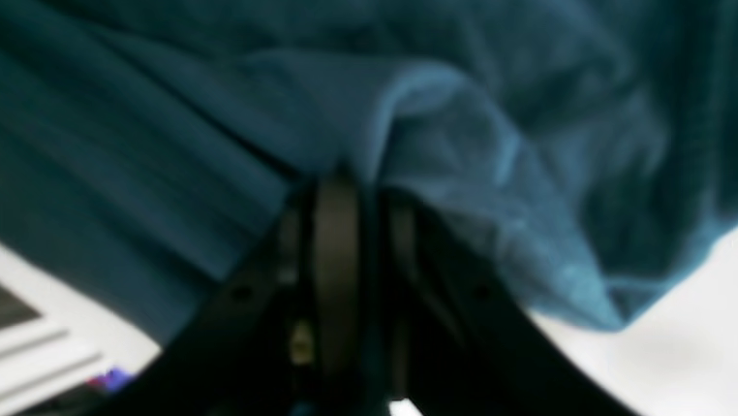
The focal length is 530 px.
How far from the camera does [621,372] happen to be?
16.0 cm

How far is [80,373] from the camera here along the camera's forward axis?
0.37 metres

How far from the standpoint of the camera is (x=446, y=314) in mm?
81

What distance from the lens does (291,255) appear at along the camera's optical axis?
0.298 ft

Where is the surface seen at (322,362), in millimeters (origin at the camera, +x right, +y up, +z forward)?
(-8, -28, 94)

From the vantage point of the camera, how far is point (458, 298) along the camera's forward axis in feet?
0.26

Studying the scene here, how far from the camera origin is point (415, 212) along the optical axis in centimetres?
10.0

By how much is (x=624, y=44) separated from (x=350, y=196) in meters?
0.08

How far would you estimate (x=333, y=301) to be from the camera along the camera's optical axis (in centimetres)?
9.2

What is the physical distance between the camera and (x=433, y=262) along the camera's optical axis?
0.09m

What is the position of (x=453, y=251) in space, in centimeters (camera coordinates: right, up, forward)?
(1.5, -0.8, 9.2)

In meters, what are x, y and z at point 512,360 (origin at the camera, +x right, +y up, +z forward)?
(0.018, -0.020, 0.067)

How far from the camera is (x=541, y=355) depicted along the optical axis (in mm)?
69
